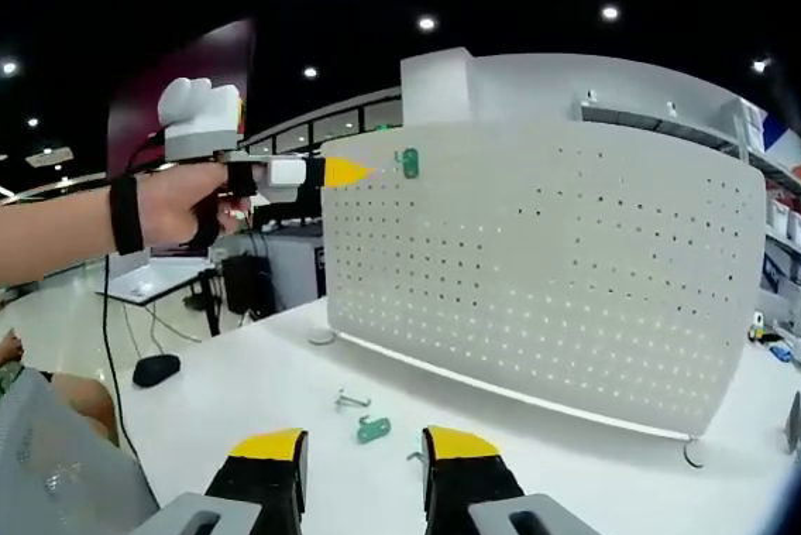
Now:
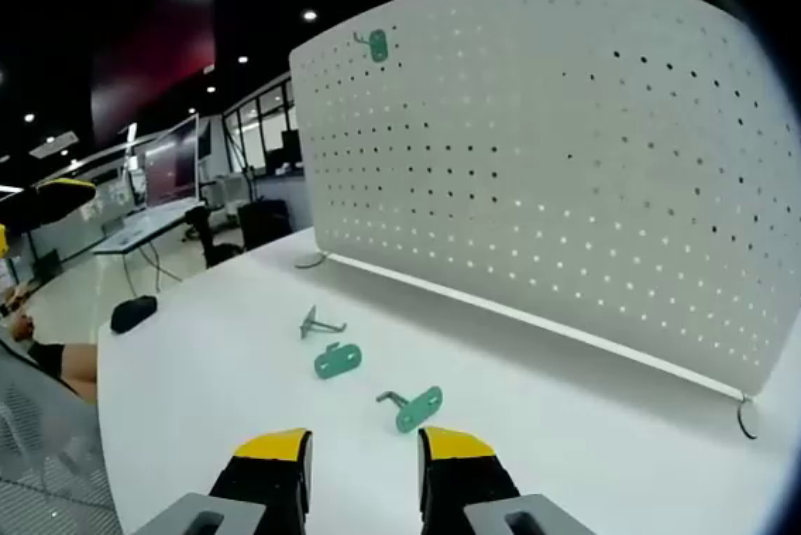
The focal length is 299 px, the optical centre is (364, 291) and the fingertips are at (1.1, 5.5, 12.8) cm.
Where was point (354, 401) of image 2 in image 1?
[385, 462]
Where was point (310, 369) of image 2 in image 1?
[346, 436]
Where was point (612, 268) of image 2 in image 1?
[576, 357]
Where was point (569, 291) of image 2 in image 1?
[543, 374]
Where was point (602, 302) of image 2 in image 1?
[568, 381]
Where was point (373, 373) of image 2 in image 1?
[399, 439]
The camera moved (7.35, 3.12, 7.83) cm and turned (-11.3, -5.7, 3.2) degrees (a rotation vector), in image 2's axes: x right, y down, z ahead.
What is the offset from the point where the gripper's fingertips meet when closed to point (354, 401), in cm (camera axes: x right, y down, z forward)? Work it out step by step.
Match in image 1: (385, 462)
Lens distortion: too large to triangulate
Estimated depth ≈ 23.3 cm
Right of the camera ≈ -0.8 cm
Down from the camera ≈ 9.0 cm
Offset = (right, down, depth) - fingertips = (-0.8, 9.0, 23.3) - (1.1, 5.5, 12.8) = (-1.9, 3.5, 10.5) cm
Is that point where the fingertips would close? no
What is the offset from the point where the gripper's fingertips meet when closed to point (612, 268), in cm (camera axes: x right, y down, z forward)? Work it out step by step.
Match in image 1: (576, 357)
Lens distortion: too large to triangulate
Estimated depth ≈ 20.3 cm
Right of the camera ≈ 22.7 cm
Down from the camera ≈ -2.0 cm
Offset = (right, down, depth) - fingertips = (22.7, -2.0, 20.3) - (1.1, 5.5, 12.8) = (21.6, -7.5, 7.5) cm
Is that point where the fingertips would close? no
